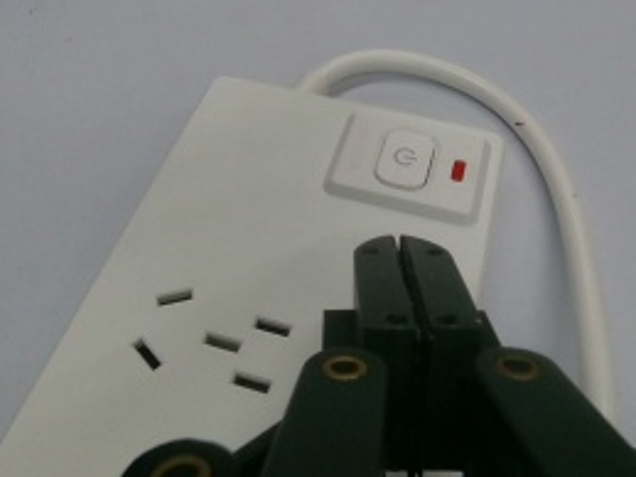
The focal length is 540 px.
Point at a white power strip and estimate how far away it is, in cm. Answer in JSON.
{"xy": [303, 173], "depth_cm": 13.8}
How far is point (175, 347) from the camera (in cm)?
11.3
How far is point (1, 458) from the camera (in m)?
0.10
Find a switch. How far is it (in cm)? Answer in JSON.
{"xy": [408, 148], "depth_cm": 13.9}
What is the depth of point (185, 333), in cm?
11.5
